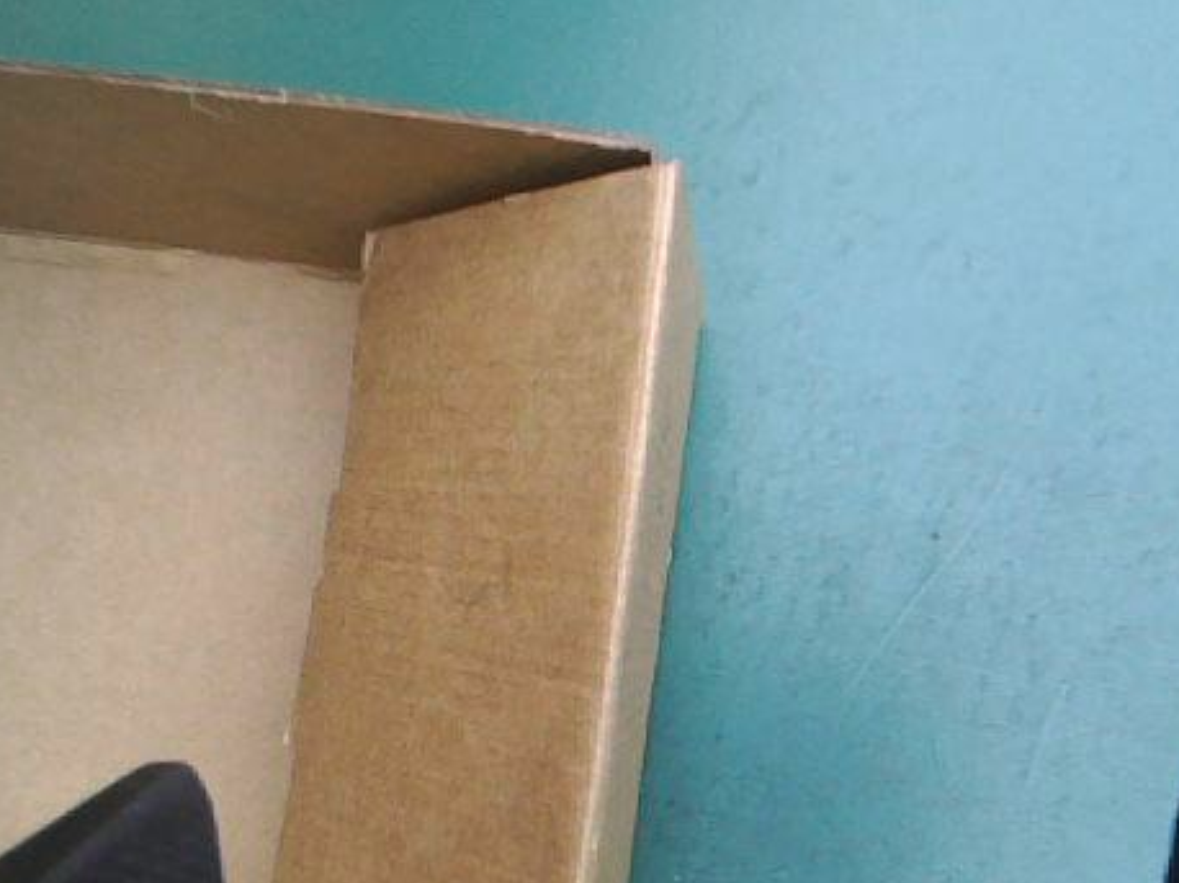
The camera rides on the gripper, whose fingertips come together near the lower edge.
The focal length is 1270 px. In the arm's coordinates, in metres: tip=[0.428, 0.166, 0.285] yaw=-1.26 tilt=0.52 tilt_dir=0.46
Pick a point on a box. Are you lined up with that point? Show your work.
Box: at (271, 405)
Spot straight below the gripper: (736, 762)
Error right in the picture: about -0.123 m
Error up in the picture: about 0.090 m
Picture right, in the arm's axes = (cos(yaw), sin(yaw)) = (cos(-1.26), sin(-1.26)) = (0.306, -0.952)
Picture up, in the arm's axes = (-sin(yaw), cos(yaw)) = (0.952, 0.306)
Move = error right * picture right + error up * picture up = -0.123 * (0.306, -0.952) + 0.090 * (0.952, 0.306) = (0.048, 0.145) m
Target = tip + move = (0.428, 0.166) + (0.048, 0.145) = (0.476, 0.311) m
Length of the move = sqrt(0.048^2 + 0.145^2) = 0.153 m
Lined up (within 0.02 m)? 0.153 >= 0.02, so no
